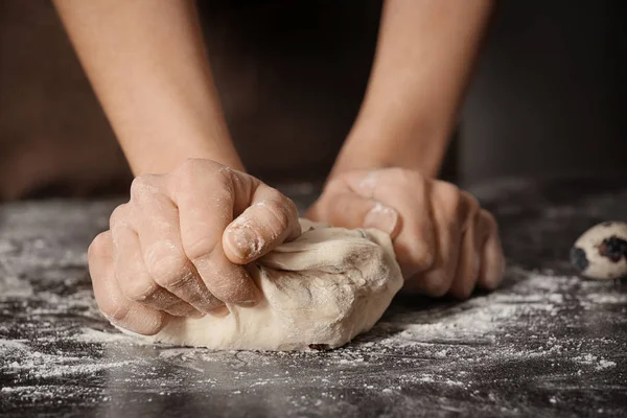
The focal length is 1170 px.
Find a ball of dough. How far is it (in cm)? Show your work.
Pixel: (304, 295)
Edges: (154, 341), (394, 257)
Apparent size = sqrt((394 - 154)^2 + (341 - 257)^2) = 254 px
Physical size ≈ 12.5 cm
Depth = focal length * physical size / apparent size = 1170 * 12.5 / 254 = 57.6 cm
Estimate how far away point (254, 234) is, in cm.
54.0
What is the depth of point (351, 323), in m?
0.59
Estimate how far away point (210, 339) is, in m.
0.58
